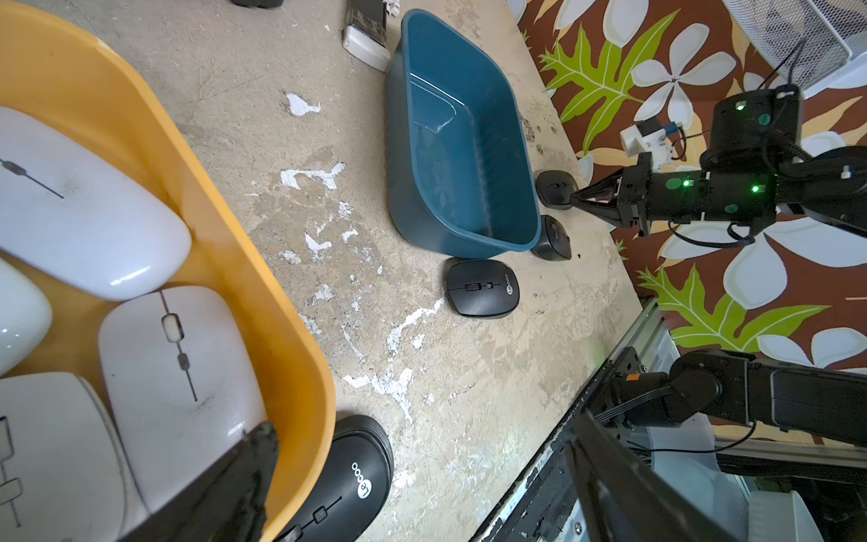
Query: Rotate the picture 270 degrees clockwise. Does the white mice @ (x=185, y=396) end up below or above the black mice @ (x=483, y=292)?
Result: Below.
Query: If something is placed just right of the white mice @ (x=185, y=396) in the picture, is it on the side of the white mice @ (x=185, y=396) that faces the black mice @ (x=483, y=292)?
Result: Yes.
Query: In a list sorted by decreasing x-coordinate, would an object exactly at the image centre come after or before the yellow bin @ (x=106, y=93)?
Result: Before.
